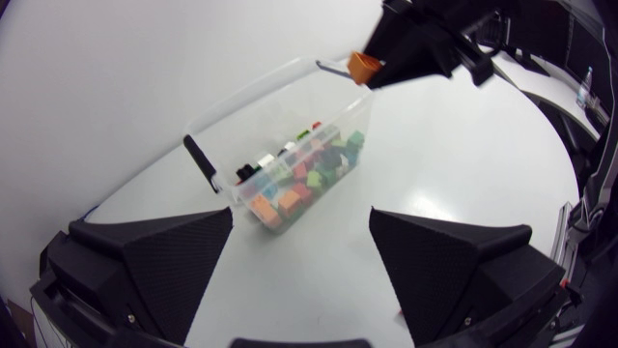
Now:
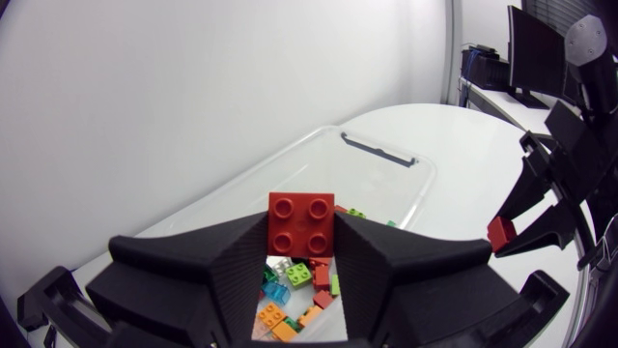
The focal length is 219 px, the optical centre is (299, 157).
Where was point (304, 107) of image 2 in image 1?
[298, 48]
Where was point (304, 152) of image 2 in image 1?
[287, 75]
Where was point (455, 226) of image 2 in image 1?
[422, 148]
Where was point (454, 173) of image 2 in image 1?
[430, 107]
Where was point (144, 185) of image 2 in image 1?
[161, 118]
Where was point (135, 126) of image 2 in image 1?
[154, 70]
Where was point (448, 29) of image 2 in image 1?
out of view
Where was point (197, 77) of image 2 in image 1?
[204, 27]
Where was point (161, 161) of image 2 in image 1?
[176, 97]
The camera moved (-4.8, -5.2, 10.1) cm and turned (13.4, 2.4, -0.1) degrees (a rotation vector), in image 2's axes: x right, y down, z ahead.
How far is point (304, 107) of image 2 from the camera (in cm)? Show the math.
Match in image 1: (298, 48)
Lens distortion: too large to triangulate
Estimated depth ≈ 61.3 cm
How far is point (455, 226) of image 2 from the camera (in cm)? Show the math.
Match in image 1: (422, 148)
Lens distortion: too large to triangulate
Estimated depth ≈ 32.8 cm
